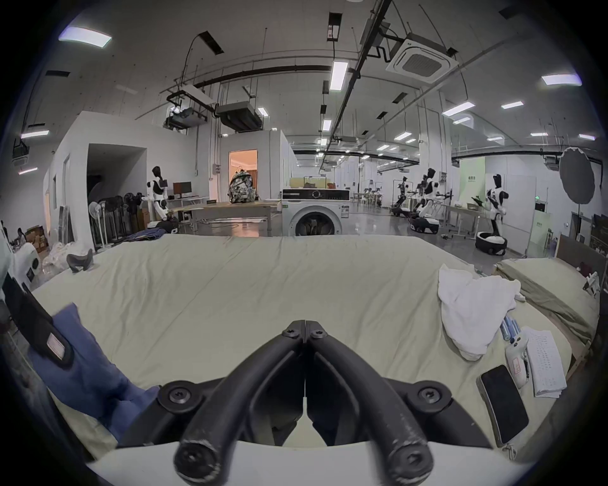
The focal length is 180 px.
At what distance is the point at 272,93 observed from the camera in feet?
18.43

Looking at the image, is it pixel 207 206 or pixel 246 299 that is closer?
pixel 246 299

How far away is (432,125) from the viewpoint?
4.48m

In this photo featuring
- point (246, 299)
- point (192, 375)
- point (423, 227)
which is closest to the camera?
point (192, 375)

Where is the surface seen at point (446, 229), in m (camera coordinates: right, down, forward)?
(3.954, -0.369, 3.970)

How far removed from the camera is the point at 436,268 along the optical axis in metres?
0.57

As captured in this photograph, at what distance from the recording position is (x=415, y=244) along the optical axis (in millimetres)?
872

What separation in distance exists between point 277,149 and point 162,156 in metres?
3.90

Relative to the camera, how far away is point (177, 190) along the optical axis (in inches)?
174.93

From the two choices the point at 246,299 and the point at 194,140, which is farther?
the point at 194,140

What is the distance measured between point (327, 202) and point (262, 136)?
5708 millimetres

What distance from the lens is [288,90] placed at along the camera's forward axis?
5523mm

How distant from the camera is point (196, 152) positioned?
16.783 feet

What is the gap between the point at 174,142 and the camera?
13.818ft

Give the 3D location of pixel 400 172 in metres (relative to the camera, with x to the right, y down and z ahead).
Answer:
(4.031, -2.965, 6.469)

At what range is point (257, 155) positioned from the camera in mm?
5892

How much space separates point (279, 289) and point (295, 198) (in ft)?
3.70

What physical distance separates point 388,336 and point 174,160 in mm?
6569

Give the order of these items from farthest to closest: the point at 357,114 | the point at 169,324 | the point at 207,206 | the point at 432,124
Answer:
the point at 357,114, the point at 432,124, the point at 207,206, the point at 169,324

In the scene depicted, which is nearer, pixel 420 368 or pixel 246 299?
pixel 420 368

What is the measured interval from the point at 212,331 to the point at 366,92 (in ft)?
27.90

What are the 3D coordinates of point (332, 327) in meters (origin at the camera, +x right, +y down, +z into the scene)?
(0.059, 0.174, 0.345)

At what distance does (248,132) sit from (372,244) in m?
6.71
